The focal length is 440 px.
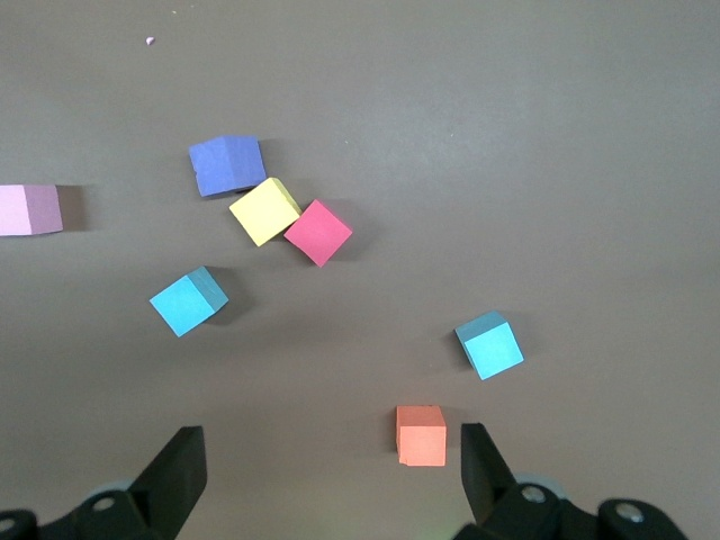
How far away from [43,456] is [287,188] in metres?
0.530

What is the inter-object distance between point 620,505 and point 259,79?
56.8 centimetres

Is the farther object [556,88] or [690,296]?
[690,296]

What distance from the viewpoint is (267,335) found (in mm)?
607

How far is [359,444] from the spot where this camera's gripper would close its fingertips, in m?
0.515

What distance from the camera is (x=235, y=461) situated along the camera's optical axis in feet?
2.104

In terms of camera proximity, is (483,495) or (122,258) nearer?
(483,495)

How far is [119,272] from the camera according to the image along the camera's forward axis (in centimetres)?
58.5

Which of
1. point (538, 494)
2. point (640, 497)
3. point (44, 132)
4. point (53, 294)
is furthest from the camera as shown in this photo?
point (640, 497)

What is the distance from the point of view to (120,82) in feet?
1.777

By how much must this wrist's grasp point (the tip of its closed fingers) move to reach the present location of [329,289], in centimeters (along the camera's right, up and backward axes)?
(-3.5, 3.5, -43.3)

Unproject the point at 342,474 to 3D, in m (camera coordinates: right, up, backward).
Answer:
(-0.030, -0.303, -0.649)

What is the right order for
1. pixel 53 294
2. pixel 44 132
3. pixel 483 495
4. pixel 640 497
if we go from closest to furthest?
pixel 483 495 → pixel 44 132 → pixel 53 294 → pixel 640 497

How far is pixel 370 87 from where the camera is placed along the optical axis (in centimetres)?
54.9

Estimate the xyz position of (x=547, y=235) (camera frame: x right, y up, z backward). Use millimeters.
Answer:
(250, 49, -589)

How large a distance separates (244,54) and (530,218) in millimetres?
425

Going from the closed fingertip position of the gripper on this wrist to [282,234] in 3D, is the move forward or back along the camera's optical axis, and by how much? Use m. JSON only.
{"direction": "forward", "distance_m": 0.419}

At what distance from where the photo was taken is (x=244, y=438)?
2.081ft

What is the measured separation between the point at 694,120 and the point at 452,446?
1.811 feet

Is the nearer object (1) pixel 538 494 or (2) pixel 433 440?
(1) pixel 538 494

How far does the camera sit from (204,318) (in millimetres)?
537

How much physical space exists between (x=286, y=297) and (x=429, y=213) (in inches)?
8.84

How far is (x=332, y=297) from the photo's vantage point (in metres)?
0.599

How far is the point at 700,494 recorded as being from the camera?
26.22 inches

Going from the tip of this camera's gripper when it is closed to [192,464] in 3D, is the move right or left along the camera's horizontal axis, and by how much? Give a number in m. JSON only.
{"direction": "left", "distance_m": 0.044}

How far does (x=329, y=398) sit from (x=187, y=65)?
48.0 centimetres

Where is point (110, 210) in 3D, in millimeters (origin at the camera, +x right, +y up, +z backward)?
(-333, 81, -571)
